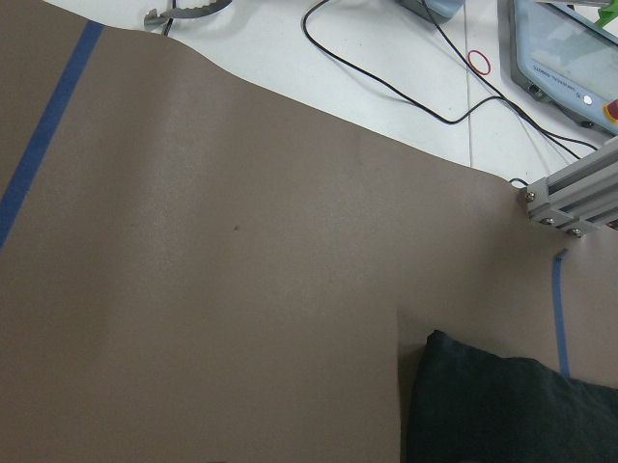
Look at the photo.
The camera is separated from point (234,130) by 309 millimeters.
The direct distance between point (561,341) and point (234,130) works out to 305 millimeters.
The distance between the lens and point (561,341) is 361 millimeters.
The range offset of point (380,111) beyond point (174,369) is 285 millimeters.
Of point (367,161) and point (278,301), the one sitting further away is point (367,161).
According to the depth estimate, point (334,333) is 285 millimeters from the camera.
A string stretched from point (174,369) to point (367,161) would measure 205 millimeters.
